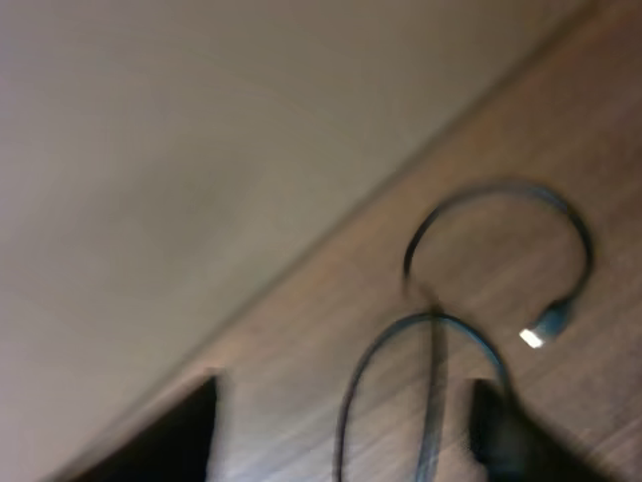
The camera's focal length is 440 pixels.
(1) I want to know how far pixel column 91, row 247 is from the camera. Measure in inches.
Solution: 10 inches
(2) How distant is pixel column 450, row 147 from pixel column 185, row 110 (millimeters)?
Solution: 210 millimeters
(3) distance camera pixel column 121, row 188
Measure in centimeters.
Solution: 23 centimeters
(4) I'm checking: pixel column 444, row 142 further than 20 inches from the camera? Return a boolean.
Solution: false
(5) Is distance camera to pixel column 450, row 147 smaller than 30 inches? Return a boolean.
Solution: true
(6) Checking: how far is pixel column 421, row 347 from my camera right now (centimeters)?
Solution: 30 centimeters
